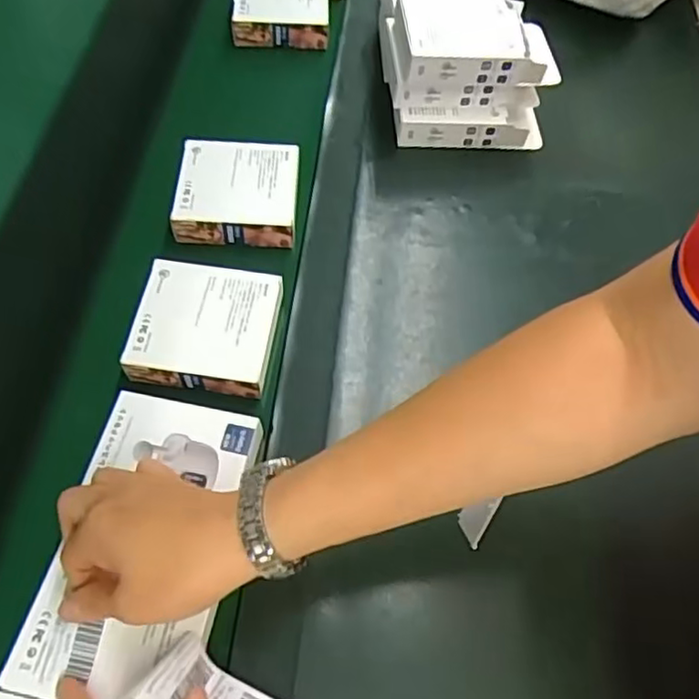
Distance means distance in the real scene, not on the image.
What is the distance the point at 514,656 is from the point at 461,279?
11.02 inches

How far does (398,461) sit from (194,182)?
1.050 ft

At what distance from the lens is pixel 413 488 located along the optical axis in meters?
0.314

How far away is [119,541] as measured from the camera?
0.313 meters

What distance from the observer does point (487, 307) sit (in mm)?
510

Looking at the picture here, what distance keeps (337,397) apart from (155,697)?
21.5 centimetres

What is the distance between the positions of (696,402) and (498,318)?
21.9cm

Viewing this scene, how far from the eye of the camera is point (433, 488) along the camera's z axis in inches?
12.42

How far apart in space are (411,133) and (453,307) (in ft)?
0.587

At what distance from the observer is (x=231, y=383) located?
44.5 centimetres

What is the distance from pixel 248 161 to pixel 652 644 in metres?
0.468

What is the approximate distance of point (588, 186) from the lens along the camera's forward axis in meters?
0.586

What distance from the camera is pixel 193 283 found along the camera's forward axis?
47.4 cm

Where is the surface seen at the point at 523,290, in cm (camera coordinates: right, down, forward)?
(13.9, -4.7, 52.1)

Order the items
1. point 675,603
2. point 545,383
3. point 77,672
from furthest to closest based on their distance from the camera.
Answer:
point 675,603 > point 77,672 > point 545,383

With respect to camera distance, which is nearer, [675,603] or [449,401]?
[449,401]

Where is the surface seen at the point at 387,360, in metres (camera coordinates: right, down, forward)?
(0.028, 0.008, 0.481)

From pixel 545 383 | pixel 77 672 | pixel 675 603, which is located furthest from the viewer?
pixel 675 603

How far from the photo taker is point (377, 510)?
0.317 metres

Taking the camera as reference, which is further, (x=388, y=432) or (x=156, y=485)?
(x=156, y=485)

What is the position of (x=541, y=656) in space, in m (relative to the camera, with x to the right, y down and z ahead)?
(0.135, 0.216, 0.464)

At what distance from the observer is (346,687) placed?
46.1 cm
